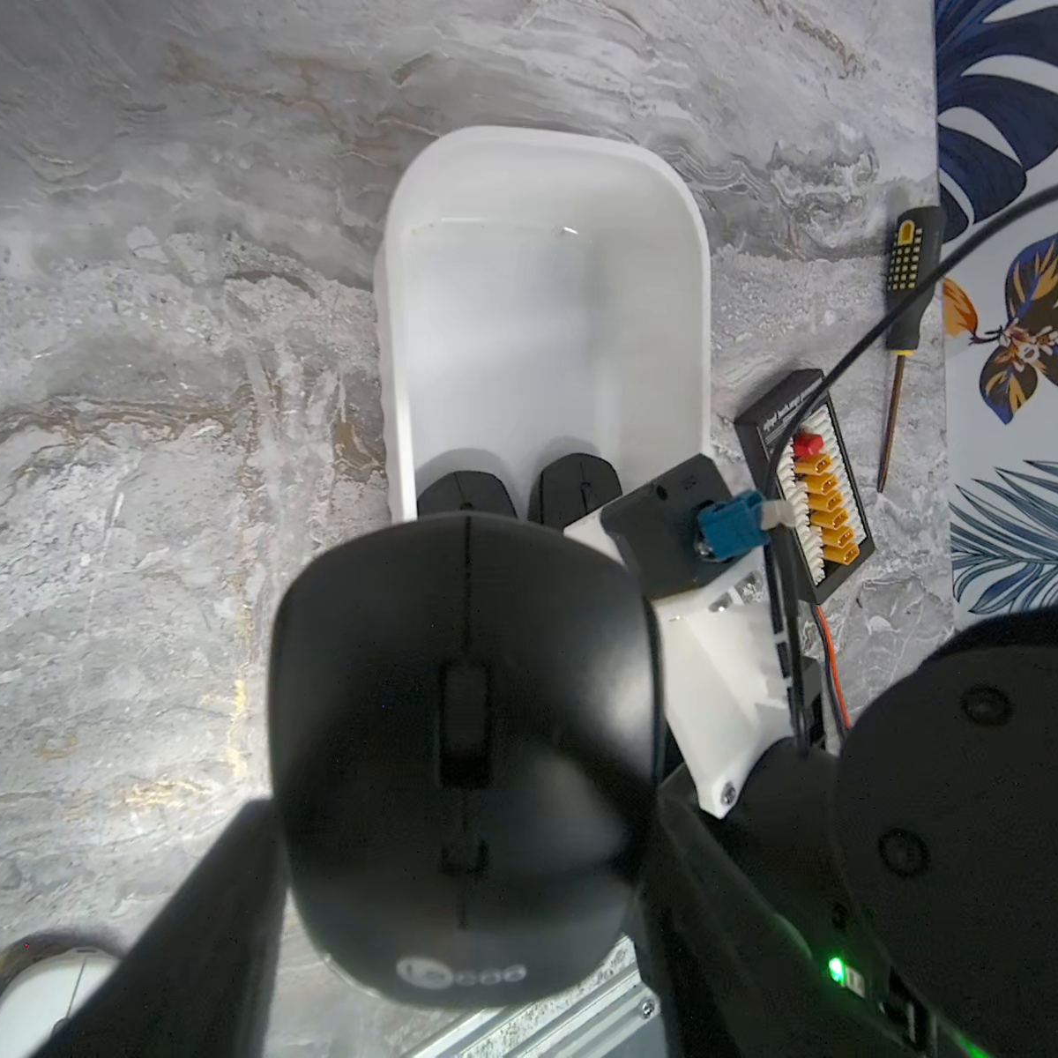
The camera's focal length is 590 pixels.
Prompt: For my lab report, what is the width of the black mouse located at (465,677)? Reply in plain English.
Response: Something like 5.6cm.

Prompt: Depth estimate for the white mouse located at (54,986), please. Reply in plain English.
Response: Around 25.4cm.

